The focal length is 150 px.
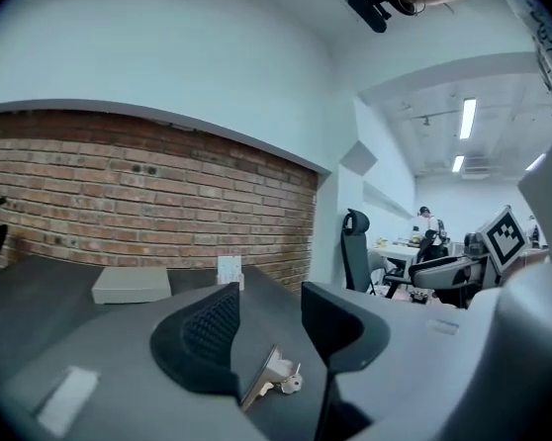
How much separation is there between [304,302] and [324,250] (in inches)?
40.32

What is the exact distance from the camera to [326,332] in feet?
0.228

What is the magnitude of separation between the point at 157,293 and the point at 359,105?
159.3cm

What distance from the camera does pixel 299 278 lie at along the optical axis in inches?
42.31

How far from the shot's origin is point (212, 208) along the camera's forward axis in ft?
2.262

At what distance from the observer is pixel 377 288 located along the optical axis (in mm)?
1214

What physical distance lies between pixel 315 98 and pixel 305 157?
0.520 meters

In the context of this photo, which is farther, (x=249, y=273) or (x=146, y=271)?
(x=249, y=273)

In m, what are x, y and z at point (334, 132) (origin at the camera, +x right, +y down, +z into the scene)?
(0.443, -0.656, 0.973)

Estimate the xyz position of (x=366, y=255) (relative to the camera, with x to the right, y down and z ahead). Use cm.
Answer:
(69.2, 27.2, 104.0)

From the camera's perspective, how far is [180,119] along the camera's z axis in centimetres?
47.4

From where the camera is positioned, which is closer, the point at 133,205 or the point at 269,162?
the point at 133,205

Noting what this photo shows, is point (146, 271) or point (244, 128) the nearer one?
point (146, 271)

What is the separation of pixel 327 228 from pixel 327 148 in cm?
57.5

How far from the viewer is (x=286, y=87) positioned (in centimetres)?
72.3

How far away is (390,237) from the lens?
7.950ft

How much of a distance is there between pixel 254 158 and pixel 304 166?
0.398 metres

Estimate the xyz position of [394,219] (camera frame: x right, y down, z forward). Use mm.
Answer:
(2342, -11, 2540)

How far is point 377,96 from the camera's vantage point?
2.853 feet

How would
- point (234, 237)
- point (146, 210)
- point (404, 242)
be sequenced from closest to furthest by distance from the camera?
point (146, 210), point (234, 237), point (404, 242)

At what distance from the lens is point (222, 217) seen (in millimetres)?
722

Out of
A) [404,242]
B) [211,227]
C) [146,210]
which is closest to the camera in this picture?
[146,210]

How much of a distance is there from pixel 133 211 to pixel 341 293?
764 millimetres
